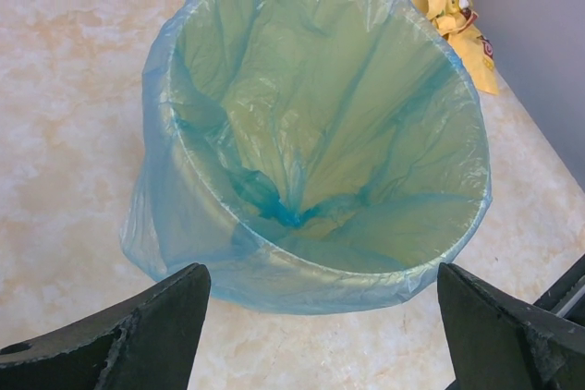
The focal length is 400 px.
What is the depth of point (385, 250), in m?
0.308
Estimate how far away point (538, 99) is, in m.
0.801
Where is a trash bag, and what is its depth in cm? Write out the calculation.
Location: (173, 231)
Edge pixels: (144, 157), (489, 157)
Size in the image = 489 − 144 = 345 px
True size ≈ 24.0 cm
Distance = focal length × true size / size in the image = 400 × 24.0 / 345 = 27.8 cm
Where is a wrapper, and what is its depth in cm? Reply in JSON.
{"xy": [464, 37], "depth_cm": 73.3}
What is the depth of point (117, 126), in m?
0.460
